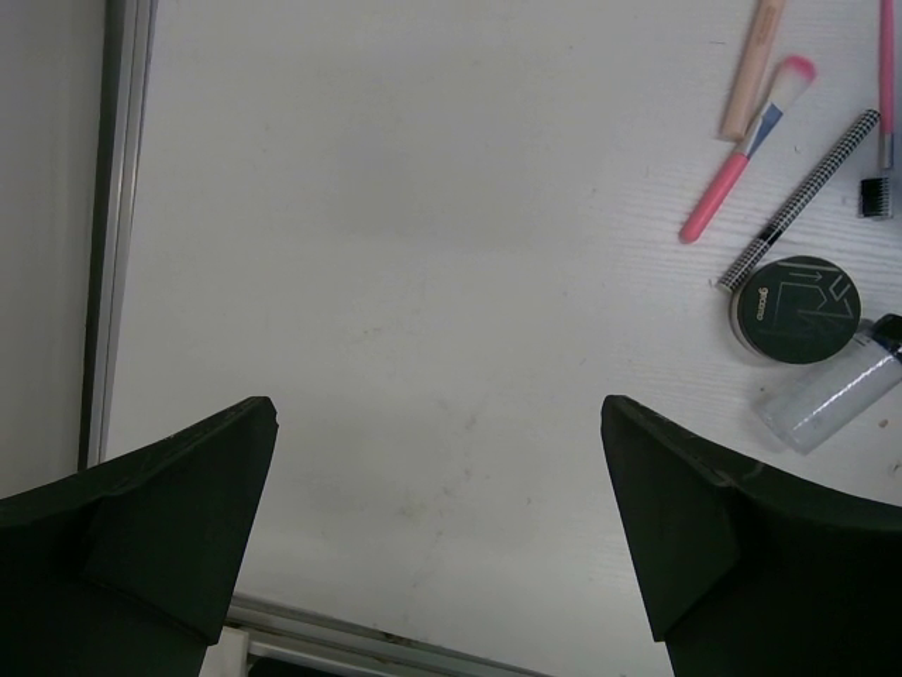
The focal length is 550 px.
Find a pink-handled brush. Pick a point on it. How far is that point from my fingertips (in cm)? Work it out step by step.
Where the fingertips would meet: at (433, 406), depth ≈ 14.9 cm
Pink-handled brush: at (797, 74), depth ≈ 32.8 cm
Ahead = object depth − fingertip depth = 32.8 − 14.9 = 17.9 cm
Right of the fingertips ≈ 21.2 cm
Down from the fingertips ≈ -18.0 cm
Straight-line distance = √(ahead² + right² + down²) = √(17.9² + 21.2² + (-18.0)²) = 33.1 cm
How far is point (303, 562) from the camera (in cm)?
40.2
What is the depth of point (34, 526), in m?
0.068
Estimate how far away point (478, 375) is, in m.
0.373
